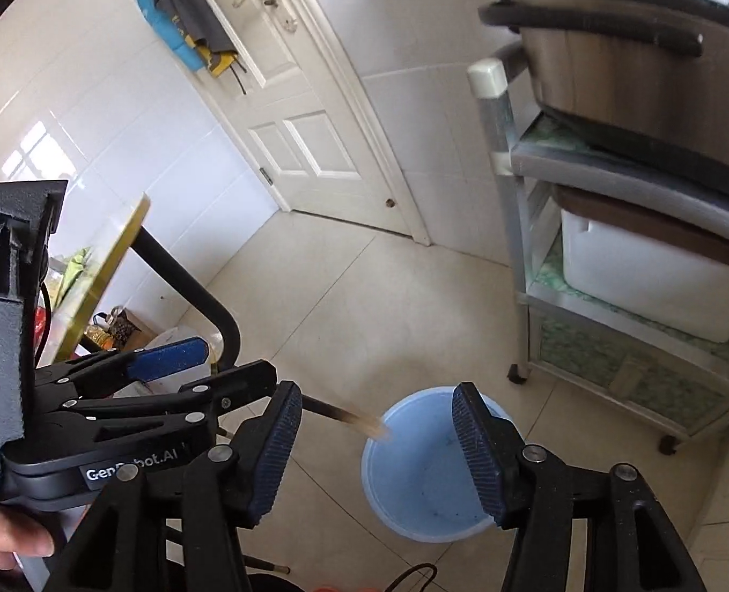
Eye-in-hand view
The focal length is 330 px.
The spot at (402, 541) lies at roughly 566 mm from the camera.
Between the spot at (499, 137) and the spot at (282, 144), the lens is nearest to the spot at (499, 137).
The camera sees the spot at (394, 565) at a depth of 535 mm.
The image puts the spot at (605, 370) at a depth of 430 mm.
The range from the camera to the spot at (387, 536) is 587 mm.
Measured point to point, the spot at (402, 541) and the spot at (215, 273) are 1540 mm apart.
